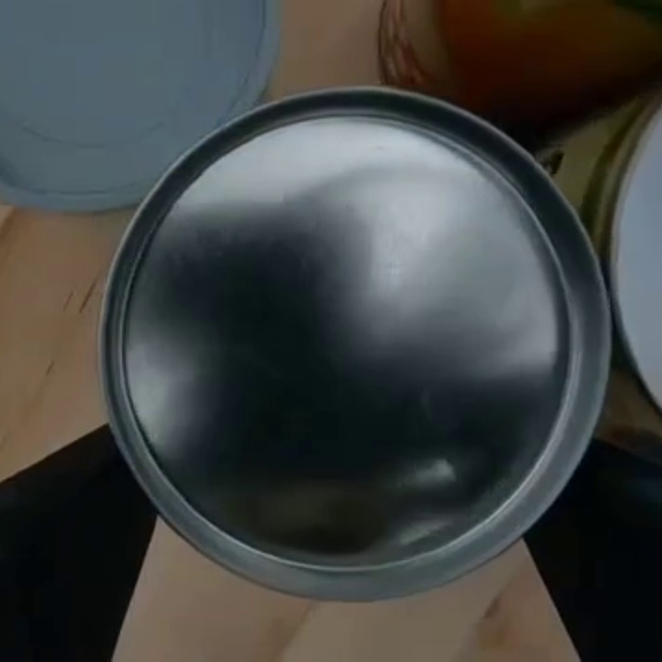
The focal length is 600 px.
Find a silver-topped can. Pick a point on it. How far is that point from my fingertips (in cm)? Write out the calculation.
Where the fingertips would meet: pixel (342, 439), depth ≈ 11.0 cm
Silver-topped can: pixel (355, 339), depth ≈ 8.3 cm
Ahead = object depth - fingertip depth = 8.3 - 11.0 = -2.7 cm
Right of the fingertips ≈ -0.1 cm
Down from the fingertips ≈ -1.8 cm
Straight-line distance = sqrt(ahead^2 + right^2 + down^2) = sqrt((-2.7)^2 + (-0.1)^2 + (-1.8)^2) = 3.2 cm
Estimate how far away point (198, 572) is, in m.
0.19
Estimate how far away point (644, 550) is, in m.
0.07
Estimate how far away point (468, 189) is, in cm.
8.2
